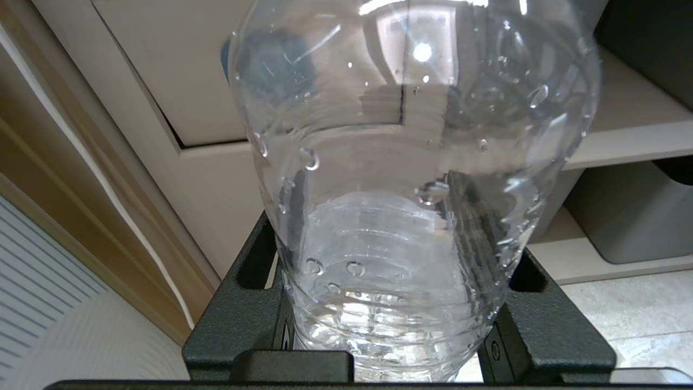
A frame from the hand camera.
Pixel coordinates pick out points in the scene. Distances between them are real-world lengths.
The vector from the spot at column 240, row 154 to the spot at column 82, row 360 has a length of 34.7 cm.
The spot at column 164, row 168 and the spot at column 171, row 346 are 39.6 cm apart.
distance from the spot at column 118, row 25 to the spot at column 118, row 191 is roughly 20.1 cm
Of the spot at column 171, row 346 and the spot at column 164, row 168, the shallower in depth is the spot at column 164, row 168.
